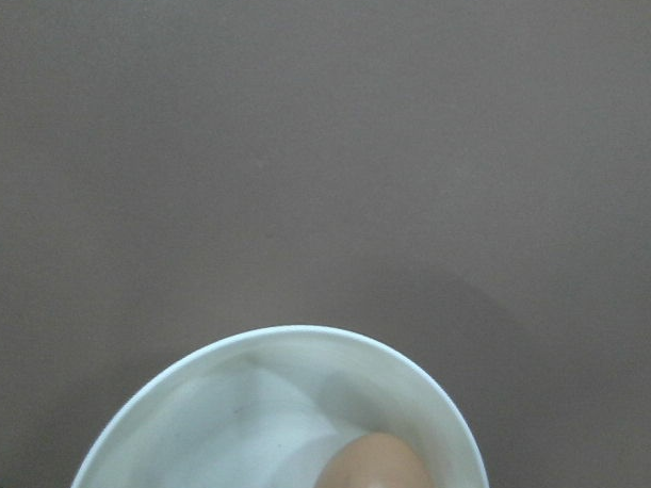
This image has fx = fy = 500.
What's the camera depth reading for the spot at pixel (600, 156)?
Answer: 9 inches
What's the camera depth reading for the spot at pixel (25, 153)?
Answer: 7 inches
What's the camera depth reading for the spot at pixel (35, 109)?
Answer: 7 inches
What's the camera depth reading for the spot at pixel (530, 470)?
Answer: 8 inches
